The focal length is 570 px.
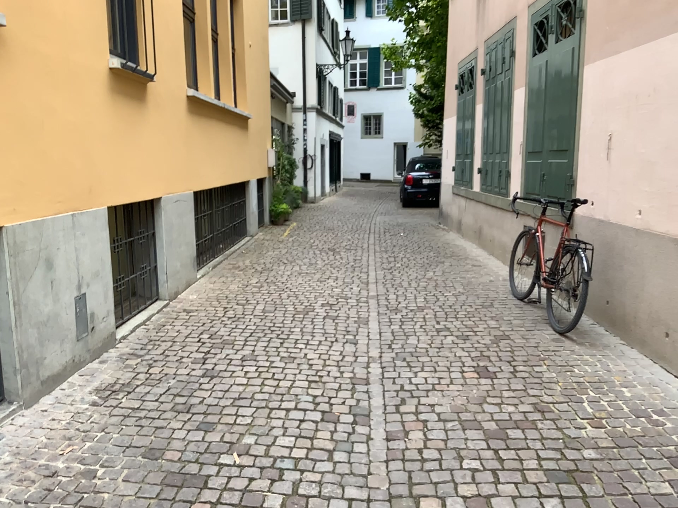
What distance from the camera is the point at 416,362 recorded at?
4.03 m

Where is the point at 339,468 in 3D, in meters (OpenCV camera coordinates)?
(0.03, 1.01, 2.69)

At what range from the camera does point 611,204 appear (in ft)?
14.6

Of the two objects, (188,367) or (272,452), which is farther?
(188,367)

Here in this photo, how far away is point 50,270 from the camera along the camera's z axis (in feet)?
11.2

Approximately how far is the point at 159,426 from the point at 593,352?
301 cm

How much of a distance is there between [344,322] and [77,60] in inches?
112

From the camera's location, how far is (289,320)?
500cm

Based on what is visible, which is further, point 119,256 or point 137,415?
point 119,256

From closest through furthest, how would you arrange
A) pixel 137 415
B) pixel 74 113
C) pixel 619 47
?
pixel 137 415, pixel 74 113, pixel 619 47

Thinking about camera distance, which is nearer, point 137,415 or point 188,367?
point 137,415

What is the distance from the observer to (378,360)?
4.09m

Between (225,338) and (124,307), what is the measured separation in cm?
86

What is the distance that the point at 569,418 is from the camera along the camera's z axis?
3.12 meters

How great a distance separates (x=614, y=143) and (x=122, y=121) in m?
3.80

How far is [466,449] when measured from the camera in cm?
284

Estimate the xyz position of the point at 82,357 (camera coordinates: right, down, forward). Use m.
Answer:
(-1.67, 0.69, 3.79)

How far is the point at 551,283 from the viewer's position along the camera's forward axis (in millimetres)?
4668

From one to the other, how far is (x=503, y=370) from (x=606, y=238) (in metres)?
1.56

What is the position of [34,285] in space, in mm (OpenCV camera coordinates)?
(-1713, 181, 3258)

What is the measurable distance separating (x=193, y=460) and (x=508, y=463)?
59.1 inches

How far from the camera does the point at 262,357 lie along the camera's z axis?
411 centimetres

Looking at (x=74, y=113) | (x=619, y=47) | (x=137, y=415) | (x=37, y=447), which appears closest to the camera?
(x=37, y=447)
